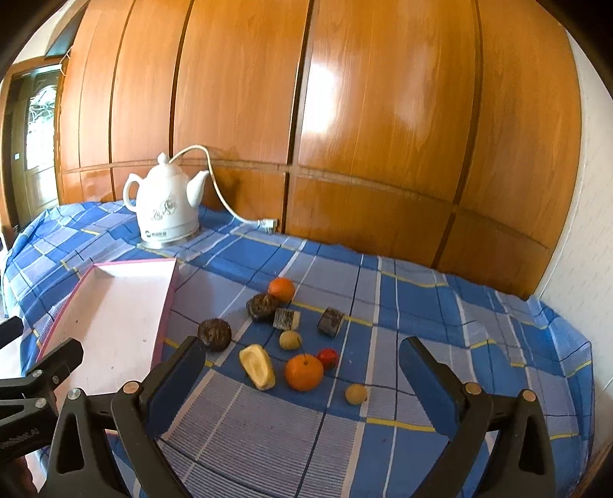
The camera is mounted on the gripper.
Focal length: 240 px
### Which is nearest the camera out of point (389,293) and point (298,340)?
point (298,340)

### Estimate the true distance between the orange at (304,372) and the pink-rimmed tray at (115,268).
Approximately 14.7 inches.

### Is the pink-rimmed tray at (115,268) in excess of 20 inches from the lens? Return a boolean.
false

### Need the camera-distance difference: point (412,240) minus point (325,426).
12.1 inches farther.

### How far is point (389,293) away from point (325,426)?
About 10.9 inches.

